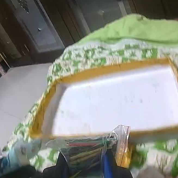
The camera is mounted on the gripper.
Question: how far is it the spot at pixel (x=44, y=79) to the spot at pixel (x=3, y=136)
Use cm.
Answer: Approx. 73 centimeters.

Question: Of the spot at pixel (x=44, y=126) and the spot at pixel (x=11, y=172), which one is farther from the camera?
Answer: The spot at pixel (x=44, y=126).

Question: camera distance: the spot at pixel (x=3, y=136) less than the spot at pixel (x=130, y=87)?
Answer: No.

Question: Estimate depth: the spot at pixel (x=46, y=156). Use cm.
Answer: Approx. 31 centimeters.

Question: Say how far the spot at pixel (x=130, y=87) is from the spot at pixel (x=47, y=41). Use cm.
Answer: Approx. 159 centimeters.

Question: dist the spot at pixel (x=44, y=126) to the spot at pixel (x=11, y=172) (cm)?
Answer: Approx. 17 centimeters.

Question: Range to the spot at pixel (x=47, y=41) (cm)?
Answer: Approx. 176 centimeters.

